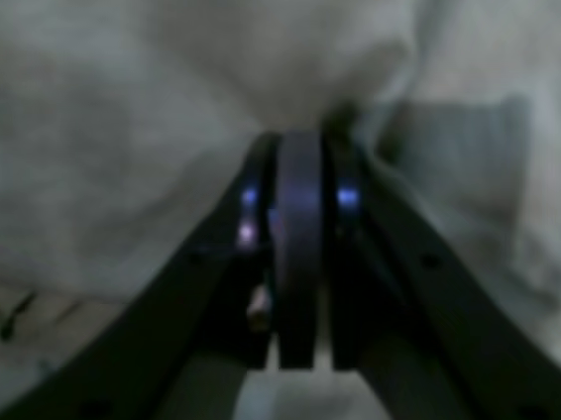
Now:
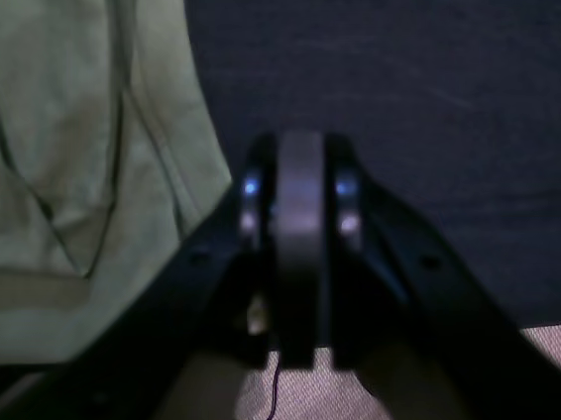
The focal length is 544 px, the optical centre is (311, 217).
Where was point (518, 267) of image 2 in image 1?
out of view
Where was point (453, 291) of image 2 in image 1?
on the gripper
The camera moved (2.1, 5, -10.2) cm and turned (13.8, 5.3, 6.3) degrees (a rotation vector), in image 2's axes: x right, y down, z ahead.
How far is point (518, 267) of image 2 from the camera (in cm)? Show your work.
In image 1: out of view, so can't triangulate
Estimated depth ≈ 22.8 cm
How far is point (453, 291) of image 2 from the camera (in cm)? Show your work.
In image 1: it moves with the camera, so can't triangulate
Estimated depth ≈ 7.5 cm
